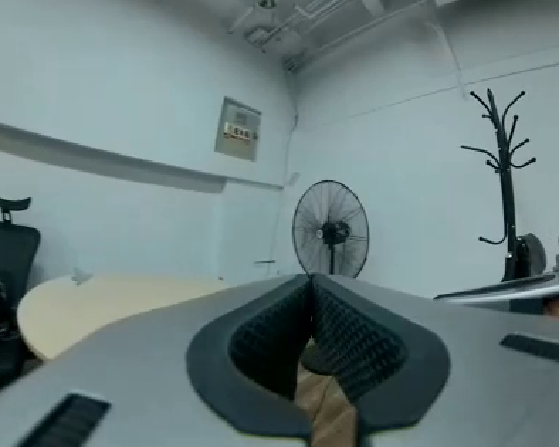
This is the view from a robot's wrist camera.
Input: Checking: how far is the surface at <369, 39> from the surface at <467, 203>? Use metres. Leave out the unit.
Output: 2.139
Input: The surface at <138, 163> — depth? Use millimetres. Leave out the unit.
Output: 1725
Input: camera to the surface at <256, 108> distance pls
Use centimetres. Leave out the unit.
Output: 227.5
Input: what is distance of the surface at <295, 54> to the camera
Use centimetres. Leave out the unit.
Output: 235.6
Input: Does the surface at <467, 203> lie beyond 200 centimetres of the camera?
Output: nope
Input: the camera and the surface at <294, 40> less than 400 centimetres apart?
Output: yep
